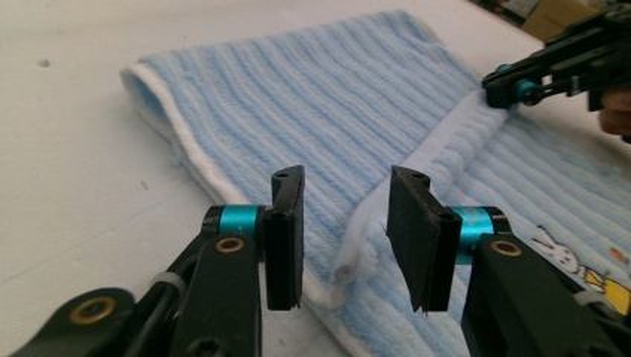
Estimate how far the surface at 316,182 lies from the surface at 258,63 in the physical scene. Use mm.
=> Estimated: 100 millimetres.
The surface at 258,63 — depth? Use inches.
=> About 8.6 inches from the camera.
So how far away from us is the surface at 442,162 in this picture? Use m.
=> It's roughly 0.198 metres from the lens.
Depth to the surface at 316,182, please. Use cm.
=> Somewhere near 17.2 centimetres.
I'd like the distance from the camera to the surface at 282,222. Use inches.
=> Estimated at 2.8 inches.
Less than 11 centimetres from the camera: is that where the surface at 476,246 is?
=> Yes.
